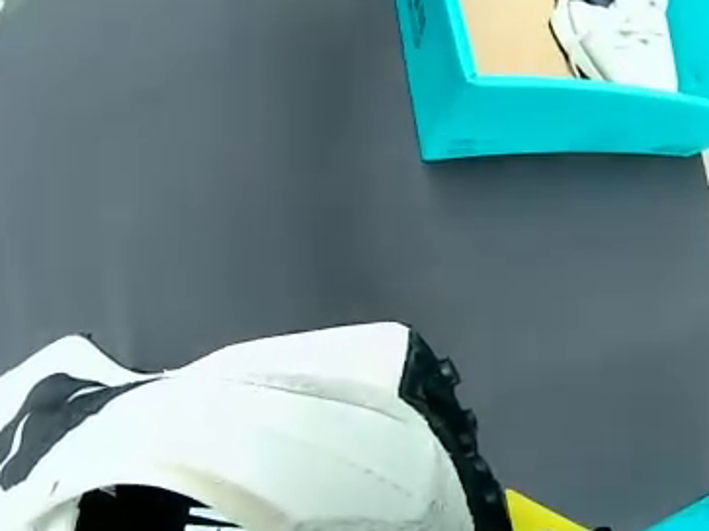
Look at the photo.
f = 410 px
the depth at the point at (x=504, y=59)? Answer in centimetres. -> 34.1 cm.
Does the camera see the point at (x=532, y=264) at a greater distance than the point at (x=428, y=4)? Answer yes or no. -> Yes.
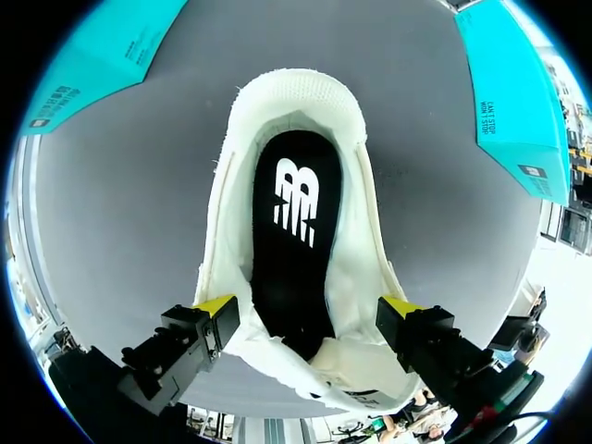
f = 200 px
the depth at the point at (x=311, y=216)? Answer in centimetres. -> 12.9 cm.
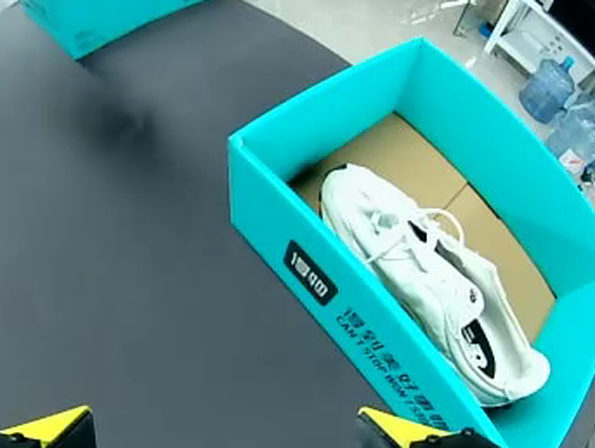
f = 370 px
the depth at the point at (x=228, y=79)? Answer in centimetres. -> 49.8 cm.
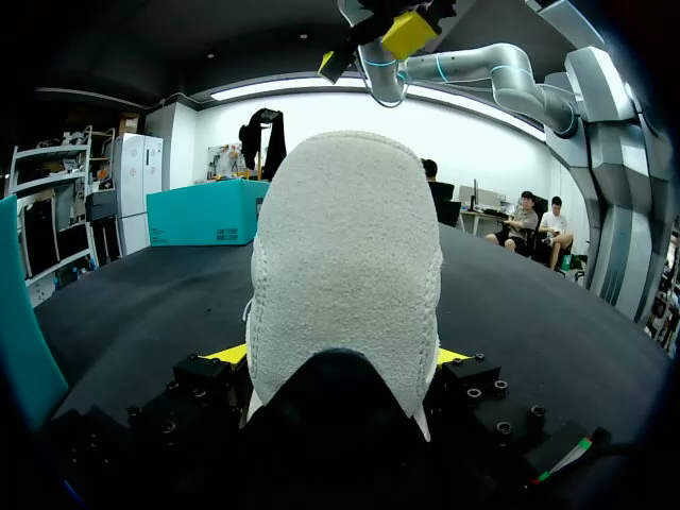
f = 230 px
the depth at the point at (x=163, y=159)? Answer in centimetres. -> 233.4 cm.
